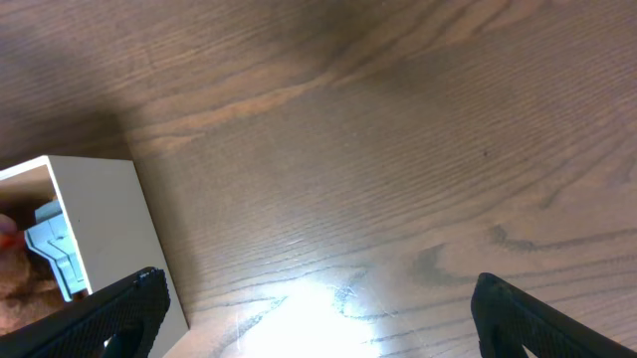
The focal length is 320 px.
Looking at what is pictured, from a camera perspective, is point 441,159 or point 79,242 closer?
point 79,242

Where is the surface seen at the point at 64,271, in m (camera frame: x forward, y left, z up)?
(0.267, 0.210, -0.079)

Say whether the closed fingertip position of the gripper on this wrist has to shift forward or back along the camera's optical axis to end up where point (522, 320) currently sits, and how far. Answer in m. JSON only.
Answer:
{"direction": "back", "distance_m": 0.023}

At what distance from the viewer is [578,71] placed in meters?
0.302

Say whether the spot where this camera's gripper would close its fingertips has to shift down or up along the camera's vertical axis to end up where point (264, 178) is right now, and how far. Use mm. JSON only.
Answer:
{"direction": "up", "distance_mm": 34}

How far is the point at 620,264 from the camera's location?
299 millimetres

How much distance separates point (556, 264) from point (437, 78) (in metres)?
0.210

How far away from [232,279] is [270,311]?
0.050 metres

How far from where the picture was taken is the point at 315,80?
320 mm

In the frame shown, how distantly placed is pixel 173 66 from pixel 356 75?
0.188 metres

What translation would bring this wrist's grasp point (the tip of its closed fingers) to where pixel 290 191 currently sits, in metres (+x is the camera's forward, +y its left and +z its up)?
(0.227, 0.025, 0.021)

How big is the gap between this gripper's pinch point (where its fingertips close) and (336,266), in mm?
231

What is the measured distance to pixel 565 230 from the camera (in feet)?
0.992

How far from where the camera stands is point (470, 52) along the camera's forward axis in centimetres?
30.9

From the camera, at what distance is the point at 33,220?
1.105ft

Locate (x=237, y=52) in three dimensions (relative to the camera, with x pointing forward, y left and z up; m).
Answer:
(0.326, 0.079, 0.127)

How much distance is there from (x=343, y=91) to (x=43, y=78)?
12.64 inches

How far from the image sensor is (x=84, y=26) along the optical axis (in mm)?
339

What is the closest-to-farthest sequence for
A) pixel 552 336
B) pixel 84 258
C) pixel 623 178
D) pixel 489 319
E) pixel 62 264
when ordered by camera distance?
pixel 552 336 < pixel 489 319 < pixel 84 258 < pixel 62 264 < pixel 623 178

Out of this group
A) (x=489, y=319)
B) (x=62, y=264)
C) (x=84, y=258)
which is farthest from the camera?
(x=62, y=264)

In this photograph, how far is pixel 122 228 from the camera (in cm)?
28.3

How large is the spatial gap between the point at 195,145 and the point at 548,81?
350mm

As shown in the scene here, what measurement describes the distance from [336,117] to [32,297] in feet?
1.042

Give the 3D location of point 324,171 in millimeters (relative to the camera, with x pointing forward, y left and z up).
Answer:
(319, -9, 6)

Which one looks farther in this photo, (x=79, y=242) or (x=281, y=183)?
(x=281, y=183)

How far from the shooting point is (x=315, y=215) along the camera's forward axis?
0.320m

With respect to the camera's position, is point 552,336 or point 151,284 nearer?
point 552,336
